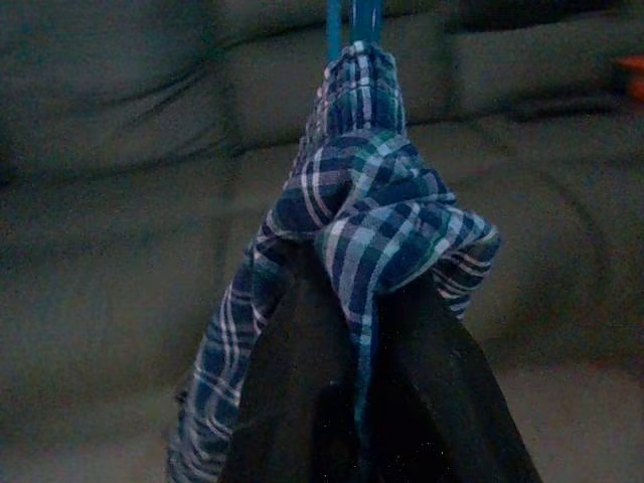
the plaid cloth seen at column 362, row 231 or point column 589, row 115 farther away	Point column 589, row 115.
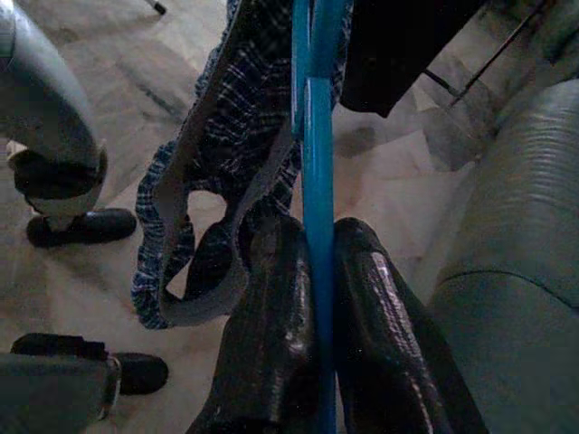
point column 55, row 413 or point column 90, row 259 farther away	Point column 90, row 259.
